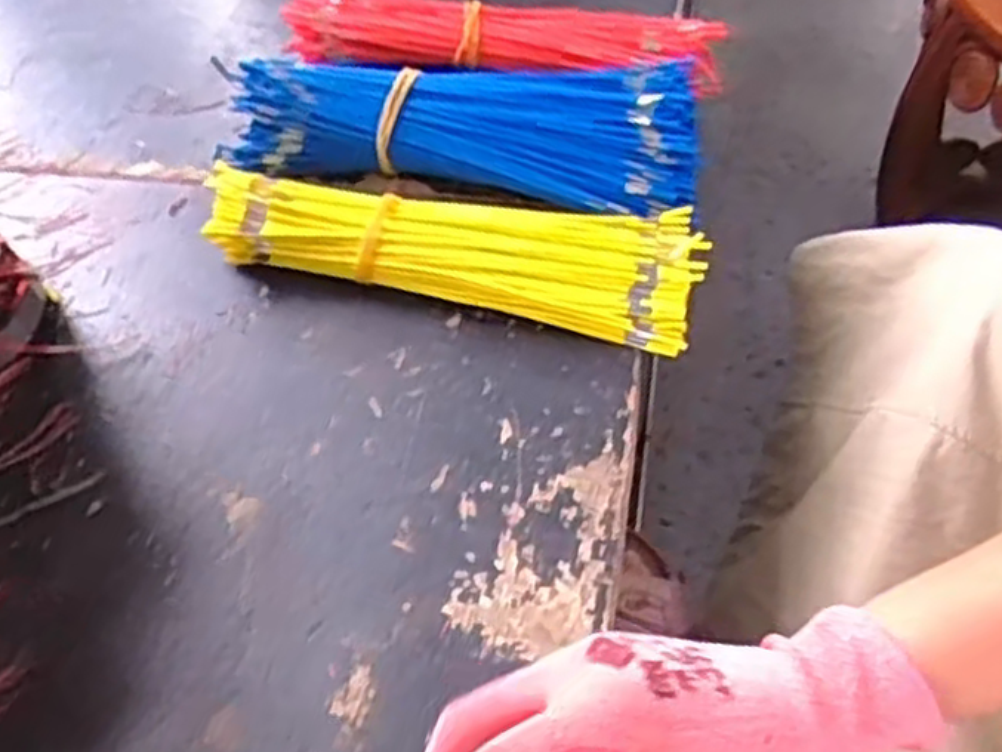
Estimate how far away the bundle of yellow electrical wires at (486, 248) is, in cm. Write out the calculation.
Edges: (204, 228), (703, 281)
Actual span ≈ 24.9 cm
Span in pixels = √((703 - 204)² + (281 - 228)²) = 502 px
Focal length ≈ 1030 px
Distance = focal length × actual span / span in pixels = 1030 × 24.9 / 502 = 51.1 cm
